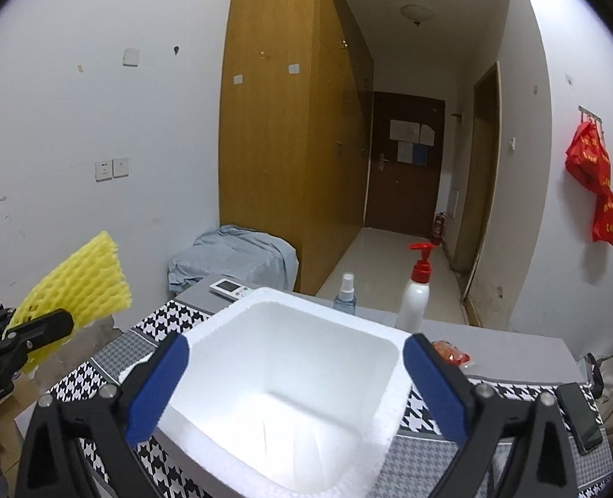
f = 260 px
<question>Check which of pixel (477, 231) and the white foam box @ (277, 379) is farther from the camera.</question>
<answer>pixel (477, 231)</answer>
<question>I wonder if pixel (382, 351) is further away from the camera than pixel (510, 277). True or false?</question>
<answer>False</answer>
<question>Let me know the depth of pixel (429, 332). Give it in inches. Just the number.</question>
<answer>17.8</answer>
<question>closer one? pixel (191, 434) / pixel (238, 301)</question>
<answer>pixel (191, 434)</answer>
<question>Using depth, how far is pixel (382, 351) from the white foam box @ (277, 379), in inches? Just the number.</question>
<answer>5.7</answer>
<question>i need the depth for pixel (453, 226)
Give it in inches. Just the number.</question>
<answer>111.0</answer>
<question>Give an estimate of the distance between pixel (238, 301) and pixel (453, 226). Give it in inches. Just the number.</question>
<answer>125.1</answer>
<question>Any idea how far pixel (477, 231) is from pixel (429, 332), in inches? Just the number.</question>
<answer>93.7</answer>
